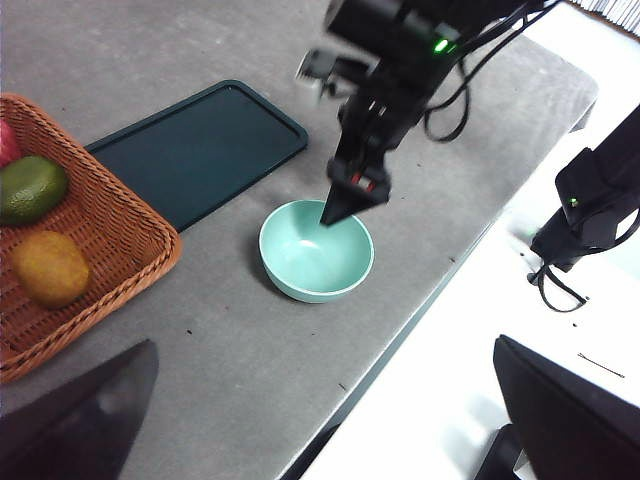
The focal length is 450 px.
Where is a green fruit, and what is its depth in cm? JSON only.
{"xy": [30, 188], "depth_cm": 43.4}
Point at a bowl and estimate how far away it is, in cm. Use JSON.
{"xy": [315, 251], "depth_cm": 51.6}
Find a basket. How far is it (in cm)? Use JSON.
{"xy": [111, 251], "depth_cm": 46.5}
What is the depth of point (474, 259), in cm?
56.2
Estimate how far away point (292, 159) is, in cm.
60.3
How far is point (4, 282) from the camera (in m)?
0.427
